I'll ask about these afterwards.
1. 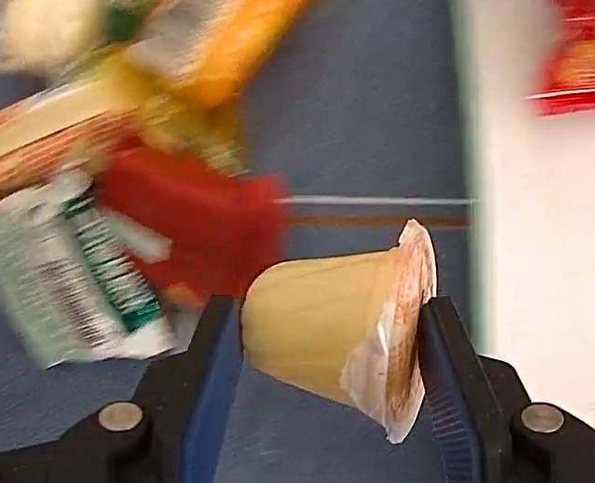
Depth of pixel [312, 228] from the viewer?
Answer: 20.1 cm
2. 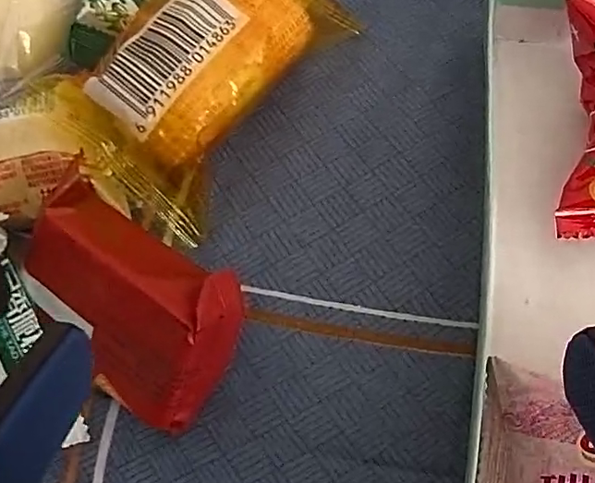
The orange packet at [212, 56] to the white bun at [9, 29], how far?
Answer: 10.0 cm
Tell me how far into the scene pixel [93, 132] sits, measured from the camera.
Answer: 16.9 cm
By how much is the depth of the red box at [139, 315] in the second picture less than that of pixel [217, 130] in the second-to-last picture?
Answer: 6.9 cm
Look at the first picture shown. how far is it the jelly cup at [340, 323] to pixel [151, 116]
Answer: 12.7 cm
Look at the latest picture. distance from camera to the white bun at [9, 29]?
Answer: 19.2 cm
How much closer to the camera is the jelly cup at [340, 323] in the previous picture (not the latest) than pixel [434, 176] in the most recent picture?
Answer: 6.9 cm
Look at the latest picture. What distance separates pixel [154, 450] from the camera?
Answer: 16.0 cm
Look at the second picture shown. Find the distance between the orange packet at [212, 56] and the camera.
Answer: 15.7 cm
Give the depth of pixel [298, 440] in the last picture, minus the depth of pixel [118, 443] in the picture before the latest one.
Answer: 8.0 cm
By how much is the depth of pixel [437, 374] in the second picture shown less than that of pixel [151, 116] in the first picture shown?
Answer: 4.5 cm
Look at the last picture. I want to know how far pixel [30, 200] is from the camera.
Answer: 17.4 cm
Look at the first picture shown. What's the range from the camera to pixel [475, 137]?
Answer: 16.3 cm
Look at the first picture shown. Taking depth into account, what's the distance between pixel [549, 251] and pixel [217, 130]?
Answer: 12.6 cm
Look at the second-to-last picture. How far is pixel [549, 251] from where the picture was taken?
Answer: 17.3 cm
